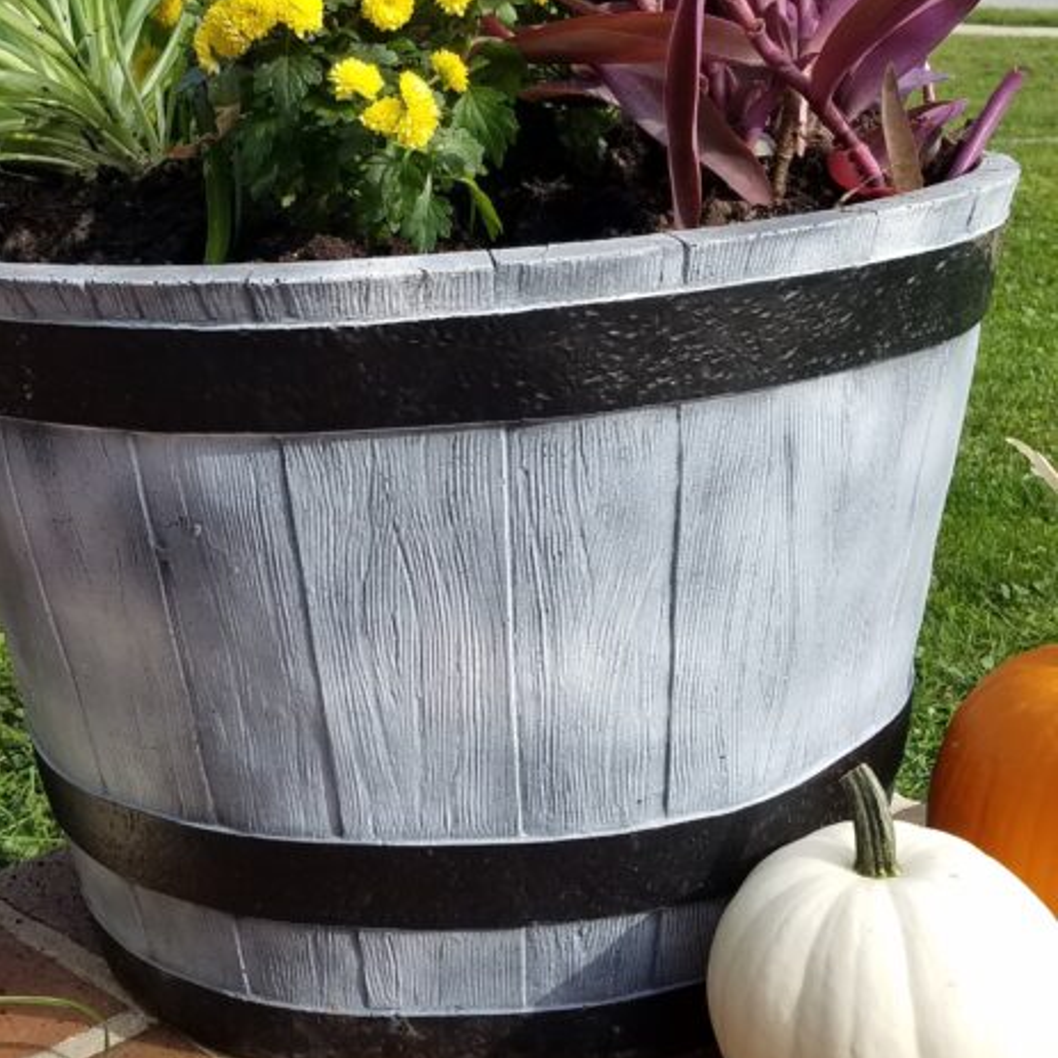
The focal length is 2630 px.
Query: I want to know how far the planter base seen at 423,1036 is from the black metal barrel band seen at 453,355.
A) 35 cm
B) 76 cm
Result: A
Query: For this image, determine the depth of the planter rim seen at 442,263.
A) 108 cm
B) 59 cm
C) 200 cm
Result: A
